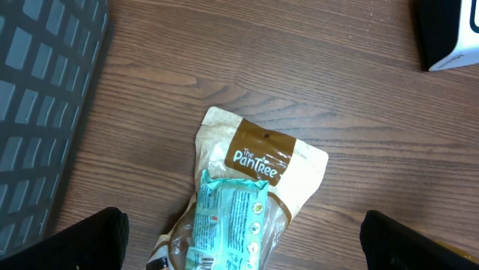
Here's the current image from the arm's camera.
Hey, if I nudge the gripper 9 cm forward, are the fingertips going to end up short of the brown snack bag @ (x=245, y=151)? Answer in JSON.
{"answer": true}
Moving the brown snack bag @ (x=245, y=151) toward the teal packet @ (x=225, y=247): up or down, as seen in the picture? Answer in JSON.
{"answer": "down"}
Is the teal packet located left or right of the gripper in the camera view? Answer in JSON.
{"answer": "left"}
